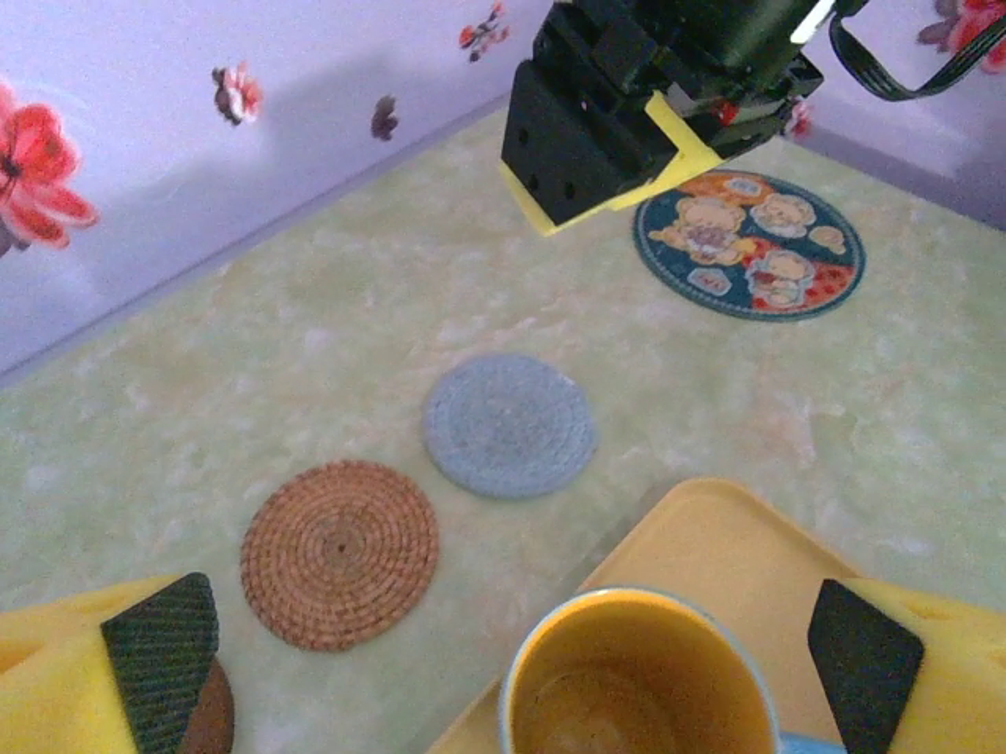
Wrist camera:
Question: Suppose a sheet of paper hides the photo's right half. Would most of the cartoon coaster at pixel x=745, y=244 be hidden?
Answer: yes

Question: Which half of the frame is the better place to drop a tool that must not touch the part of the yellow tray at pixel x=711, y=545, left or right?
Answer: left

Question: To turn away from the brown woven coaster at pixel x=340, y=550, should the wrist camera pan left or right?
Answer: right

